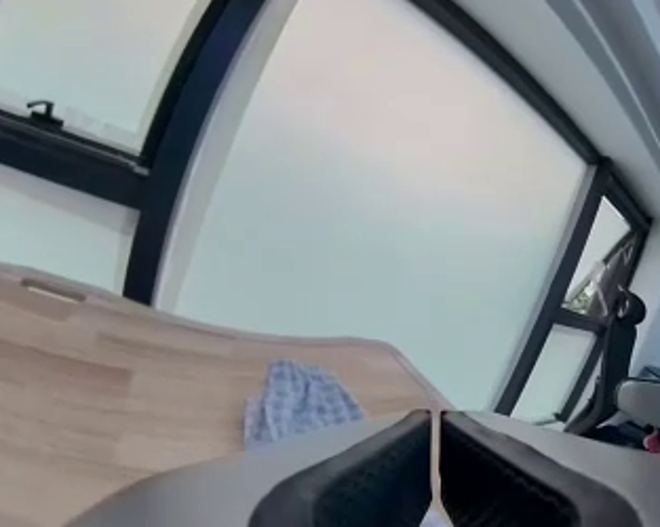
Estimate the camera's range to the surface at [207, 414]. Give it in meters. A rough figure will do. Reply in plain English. The distance between the lens and the surface at [207, 414] is 0.37 m.
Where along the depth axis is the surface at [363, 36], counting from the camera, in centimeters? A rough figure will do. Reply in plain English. From where the picture was taken, the surface at [363, 36] is about 86 cm away.
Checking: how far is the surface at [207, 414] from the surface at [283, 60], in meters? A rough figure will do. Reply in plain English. The direct distance between the surface at [207, 414] and the surface at [283, 60] works out to 0.88 m.
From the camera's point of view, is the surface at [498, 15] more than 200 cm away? no
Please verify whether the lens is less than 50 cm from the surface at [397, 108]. no
